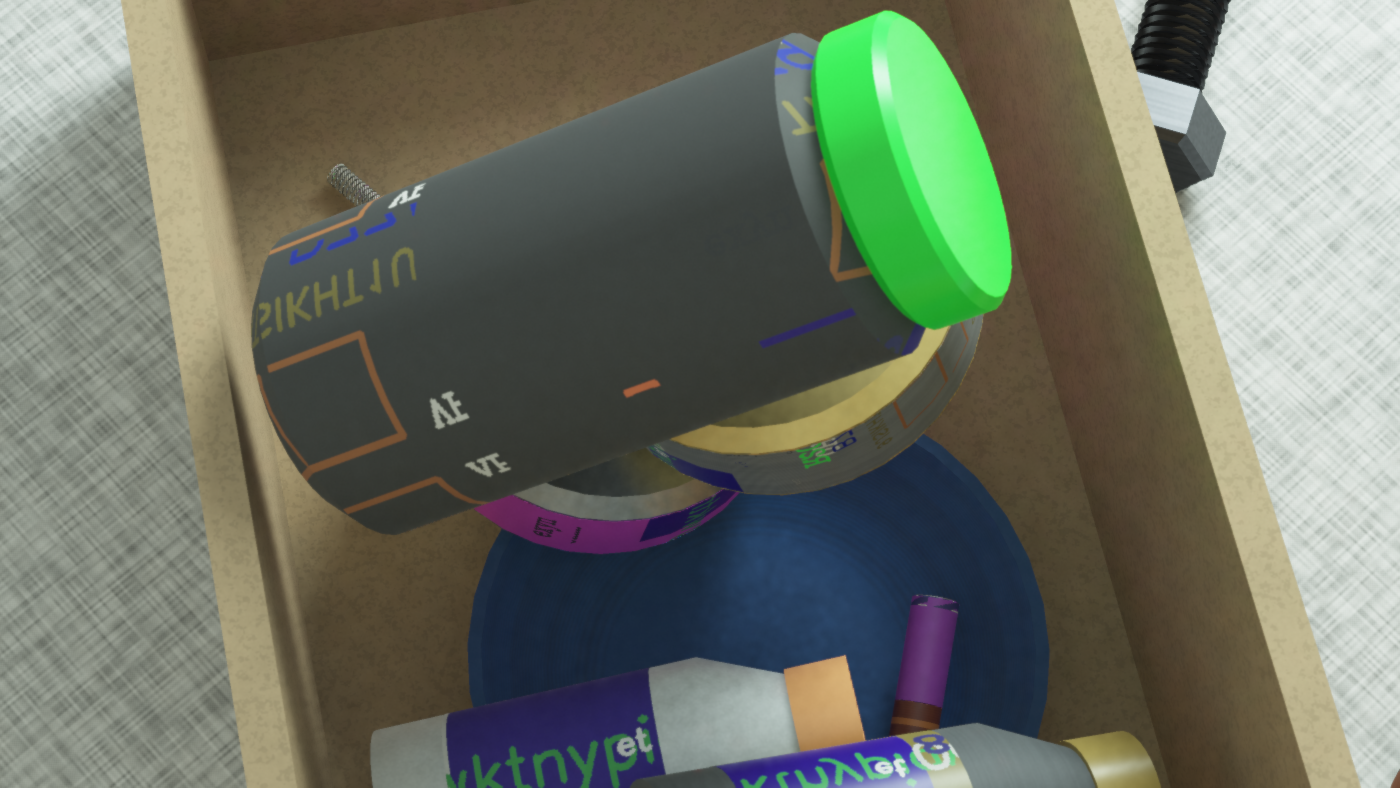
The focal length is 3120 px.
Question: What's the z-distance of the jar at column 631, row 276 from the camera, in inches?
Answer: 22.1

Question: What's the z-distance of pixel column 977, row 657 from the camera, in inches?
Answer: 27.4

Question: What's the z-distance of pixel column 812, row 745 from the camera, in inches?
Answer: 24.8

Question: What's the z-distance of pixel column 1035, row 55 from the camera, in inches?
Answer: 27.0

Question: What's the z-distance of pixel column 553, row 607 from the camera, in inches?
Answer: 27.6

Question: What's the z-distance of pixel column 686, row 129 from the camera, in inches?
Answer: 22.1

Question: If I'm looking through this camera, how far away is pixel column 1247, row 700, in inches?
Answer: 24.0

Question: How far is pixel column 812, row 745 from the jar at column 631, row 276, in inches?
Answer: 4.7

